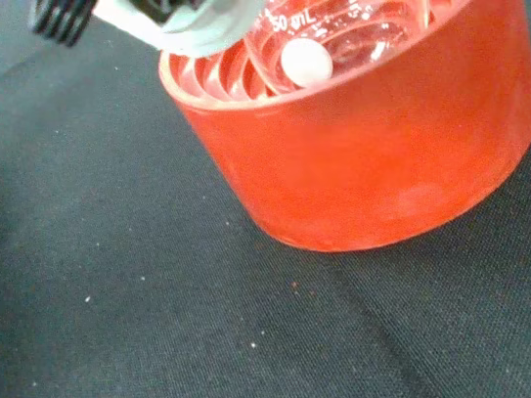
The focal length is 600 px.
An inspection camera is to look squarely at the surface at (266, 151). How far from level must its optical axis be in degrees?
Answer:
0°
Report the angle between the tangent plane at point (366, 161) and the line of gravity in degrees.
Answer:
1°
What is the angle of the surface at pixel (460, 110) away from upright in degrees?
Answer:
0°
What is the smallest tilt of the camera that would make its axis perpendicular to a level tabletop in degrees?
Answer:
53°
